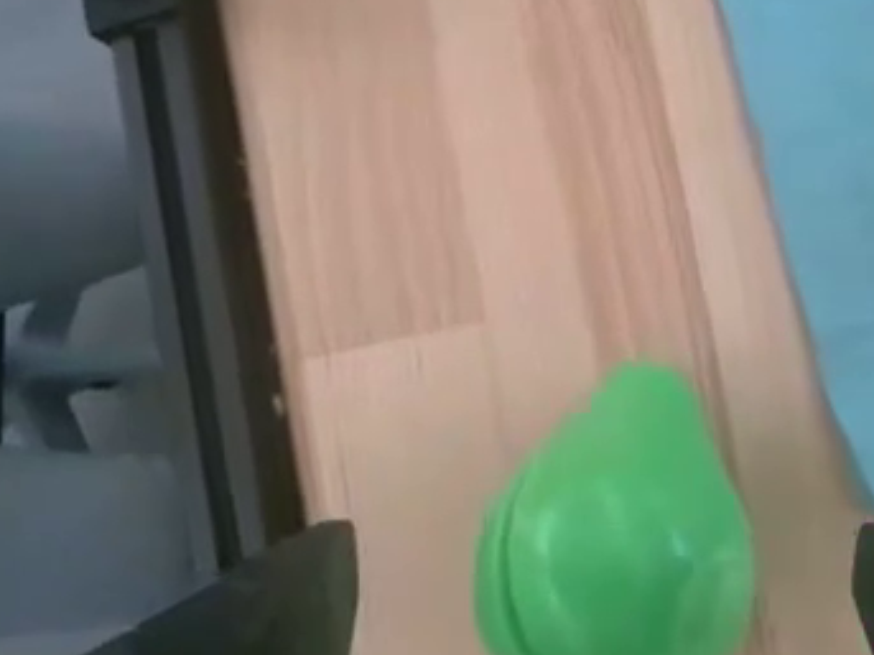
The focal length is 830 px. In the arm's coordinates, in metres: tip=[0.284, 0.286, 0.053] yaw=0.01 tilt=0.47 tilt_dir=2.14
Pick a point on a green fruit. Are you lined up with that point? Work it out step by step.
Green fruit: at (615, 539)
Going straight down, the gripper lands at: (649, 543)
Gap right in the image ≈ -0.005 m
Gap up in the image ≈ 0.000 m
Image right, in the arm's axes = (cos(yaw), sin(yaw)) = (cos(0.01), sin(0.01)) = (1.000, 0.010)
Image up, in the arm's axes = (-sin(yaw), cos(yaw)) = (-0.010, 1.000)
Move = gap right × image right + gap up × image up = -0.005 × (1.000, 0.010) + 0.000 × (-0.010, 1.000) = (-0.005, 0.000) m
Goal = tip + move = (0.284, 0.286) + (-0.005, 0.000) = (0.279, 0.286) m
Distance to move = √((-0.005)² + 0.000²) = 0.005 m
Lined up (within 0.02 m)? 0.005 < 0.02, so yes
